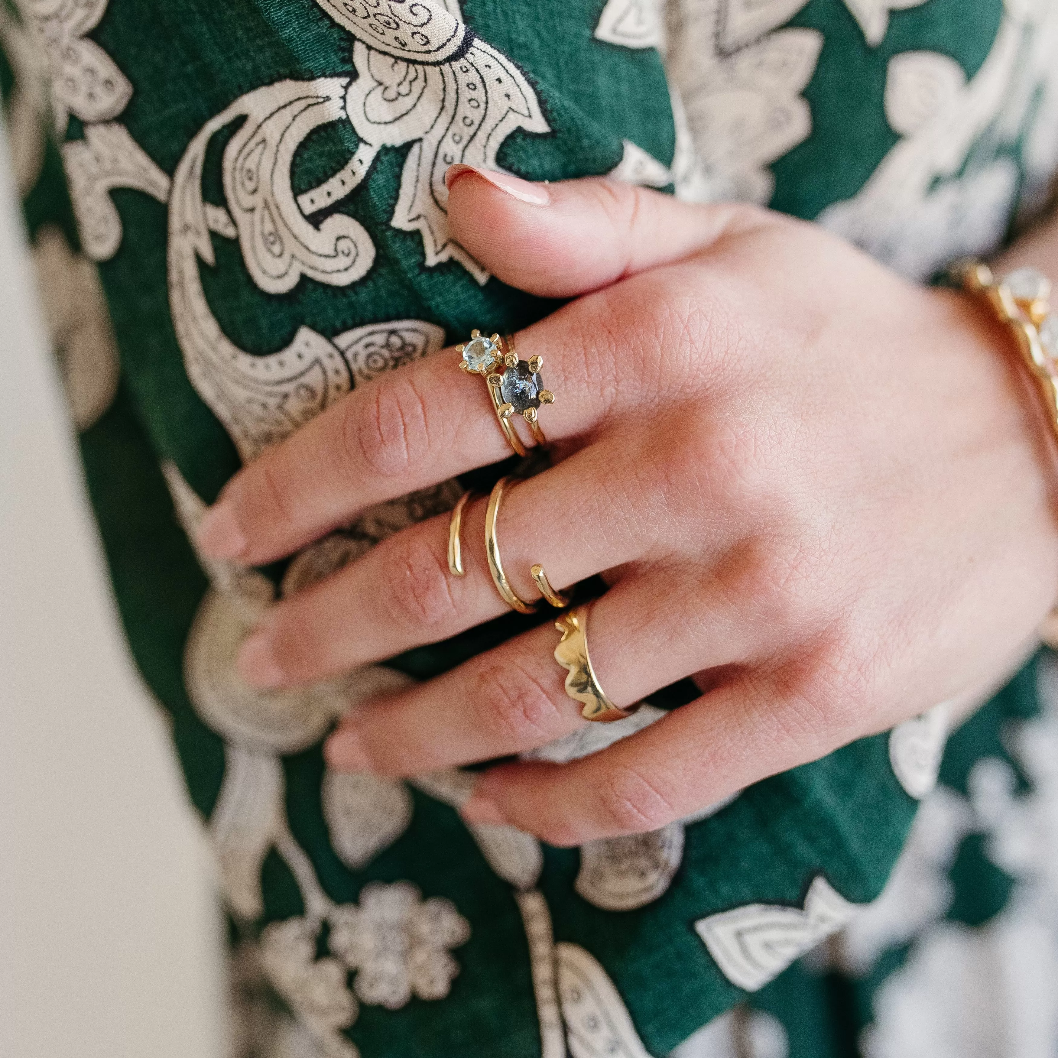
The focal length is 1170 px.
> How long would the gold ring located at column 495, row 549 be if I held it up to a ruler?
It measures roughly 1.9 cm.
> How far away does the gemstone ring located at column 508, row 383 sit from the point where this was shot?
The gemstone ring located at column 508, row 383 sits about 17.0 cm away.
